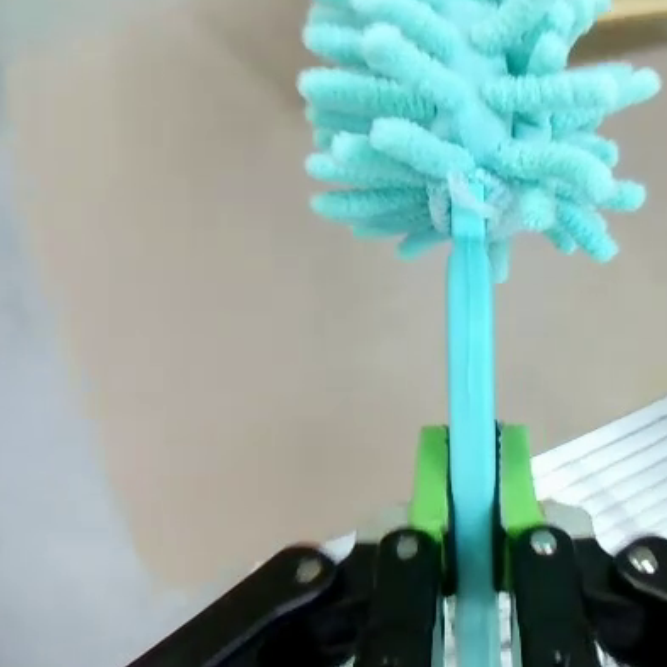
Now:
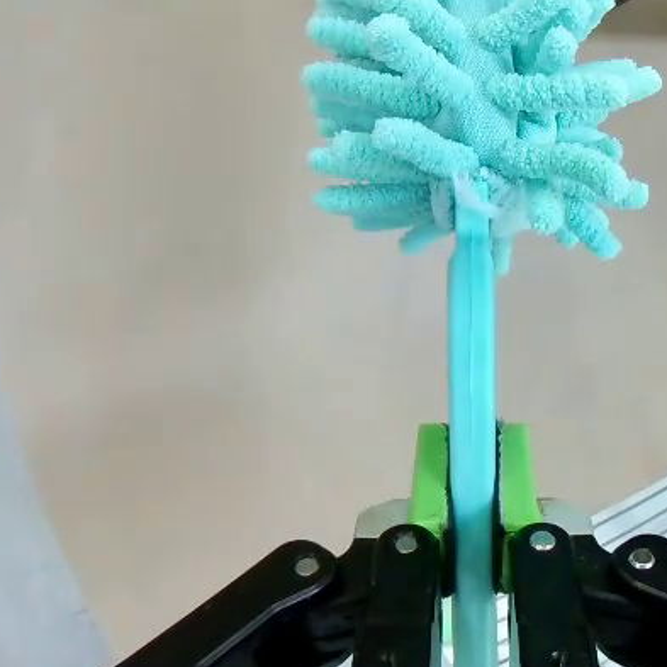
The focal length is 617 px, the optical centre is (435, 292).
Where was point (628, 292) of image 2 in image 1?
[509, 287]
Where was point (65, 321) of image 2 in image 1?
[102, 345]
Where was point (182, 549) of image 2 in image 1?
[183, 488]
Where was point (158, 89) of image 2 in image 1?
[142, 194]
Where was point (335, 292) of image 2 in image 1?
[267, 311]
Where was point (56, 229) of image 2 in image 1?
[91, 290]
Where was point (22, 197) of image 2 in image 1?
[69, 272]
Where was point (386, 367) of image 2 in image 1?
[308, 359]
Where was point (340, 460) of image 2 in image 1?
[282, 425]
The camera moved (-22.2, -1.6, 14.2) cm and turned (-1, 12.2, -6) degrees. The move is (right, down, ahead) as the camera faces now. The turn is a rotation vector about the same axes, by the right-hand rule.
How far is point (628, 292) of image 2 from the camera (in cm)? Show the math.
In image 1: (509, 287)
Lens distortion: too large to triangulate
Depth by eye: about 50.2 cm
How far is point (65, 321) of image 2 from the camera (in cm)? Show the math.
In image 1: (102, 345)
Lens distortion: too large to triangulate
Depth by eye: about 33.5 cm
